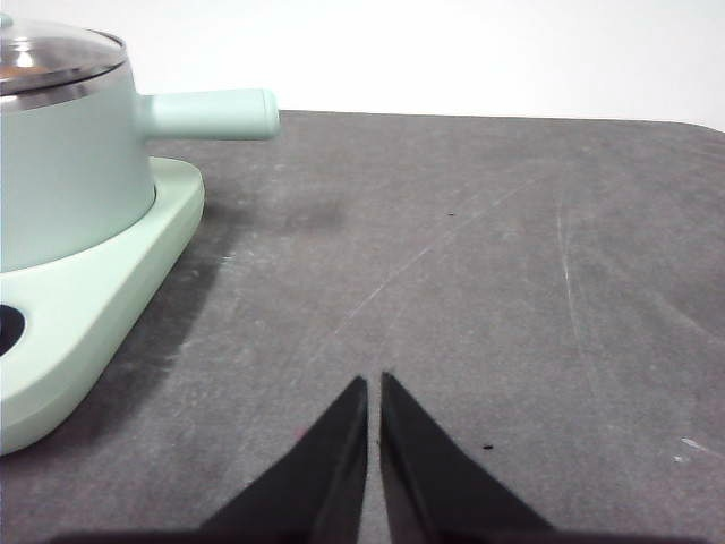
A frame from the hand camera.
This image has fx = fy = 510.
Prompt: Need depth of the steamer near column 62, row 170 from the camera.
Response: Approximately 25.8 cm

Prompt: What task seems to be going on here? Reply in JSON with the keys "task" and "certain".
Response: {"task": "unclear, possibly something involving the cooking pot", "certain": false}

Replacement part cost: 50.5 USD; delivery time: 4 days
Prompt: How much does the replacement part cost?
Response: 50.5 USD

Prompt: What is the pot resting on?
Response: The pot is resting on a pale green base.

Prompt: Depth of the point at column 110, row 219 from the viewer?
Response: Approximately 28.9 cm

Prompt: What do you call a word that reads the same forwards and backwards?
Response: A palindrome

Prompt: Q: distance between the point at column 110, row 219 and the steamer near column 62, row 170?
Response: Approximately 3.9 cm

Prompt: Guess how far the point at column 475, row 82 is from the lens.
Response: Approximately 64.6 cm

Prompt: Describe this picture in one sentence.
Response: A pale green pot with a clear lid and a thick handle sits at the left of a scuffed dark grey surface, with dark gripper fingers at the bottom and a plain white background.

